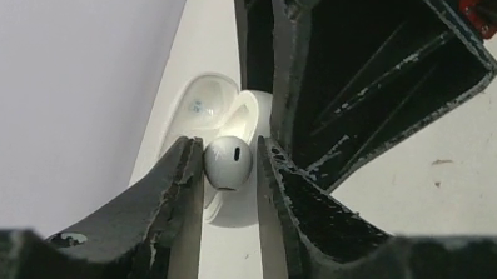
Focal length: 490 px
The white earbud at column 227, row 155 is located 4 millimetres from the end effector's fingertips.
